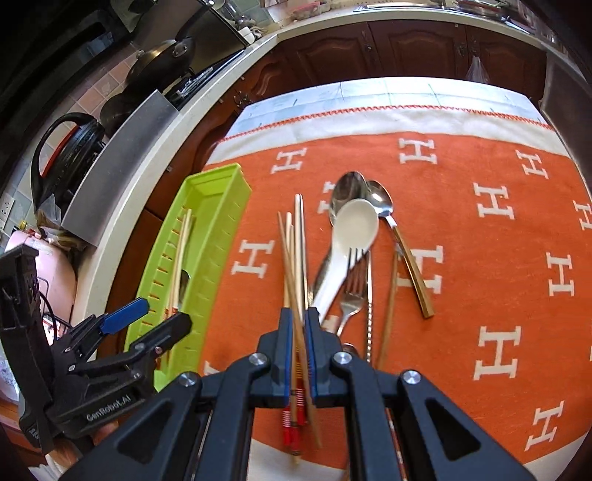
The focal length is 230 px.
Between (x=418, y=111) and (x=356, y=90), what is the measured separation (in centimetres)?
14.3

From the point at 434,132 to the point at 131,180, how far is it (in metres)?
0.51

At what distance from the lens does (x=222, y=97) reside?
454 millimetres

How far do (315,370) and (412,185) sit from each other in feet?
0.70

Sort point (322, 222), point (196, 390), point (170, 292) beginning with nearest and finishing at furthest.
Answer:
point (196, 390) < point (322, 222) < point (170, 292)

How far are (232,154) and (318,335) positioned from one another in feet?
1.23

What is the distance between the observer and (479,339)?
13.1 centimetres

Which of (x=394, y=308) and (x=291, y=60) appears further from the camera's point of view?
(x=291, y=60)

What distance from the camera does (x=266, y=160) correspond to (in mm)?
323

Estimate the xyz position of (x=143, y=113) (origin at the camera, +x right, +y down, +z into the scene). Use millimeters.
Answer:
(-321, -296, 322)

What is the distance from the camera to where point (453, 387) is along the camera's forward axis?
12.5 cm

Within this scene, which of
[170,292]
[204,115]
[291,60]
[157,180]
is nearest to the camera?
[170,292]

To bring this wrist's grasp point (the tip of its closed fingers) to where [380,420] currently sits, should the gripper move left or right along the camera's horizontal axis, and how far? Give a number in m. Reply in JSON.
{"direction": "right", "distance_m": 0.023}

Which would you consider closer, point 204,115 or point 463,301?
point 463,301

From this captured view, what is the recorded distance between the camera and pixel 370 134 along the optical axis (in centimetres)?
26.3

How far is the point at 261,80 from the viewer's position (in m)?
0.57

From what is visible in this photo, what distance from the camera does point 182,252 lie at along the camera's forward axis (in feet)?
0.95

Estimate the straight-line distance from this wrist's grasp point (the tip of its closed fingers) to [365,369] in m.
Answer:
0.06

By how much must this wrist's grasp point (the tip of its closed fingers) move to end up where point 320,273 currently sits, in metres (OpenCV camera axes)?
(0.021, -0.019, 0.083)

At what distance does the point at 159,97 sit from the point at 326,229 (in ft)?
1.58

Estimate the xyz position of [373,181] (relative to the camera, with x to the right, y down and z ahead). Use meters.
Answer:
(0.081, -0.077, 0.221)

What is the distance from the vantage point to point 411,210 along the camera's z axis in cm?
20.2

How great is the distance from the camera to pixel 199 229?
318 millimetres

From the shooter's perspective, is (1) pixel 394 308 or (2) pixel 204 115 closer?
(1) pixel 394 308

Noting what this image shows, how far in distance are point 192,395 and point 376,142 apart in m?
0.31

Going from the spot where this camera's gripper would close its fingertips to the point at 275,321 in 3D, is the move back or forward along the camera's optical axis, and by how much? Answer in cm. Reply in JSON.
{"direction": "forward", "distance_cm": 8.4}

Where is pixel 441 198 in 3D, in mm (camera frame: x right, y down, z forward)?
(147, -57, 192)
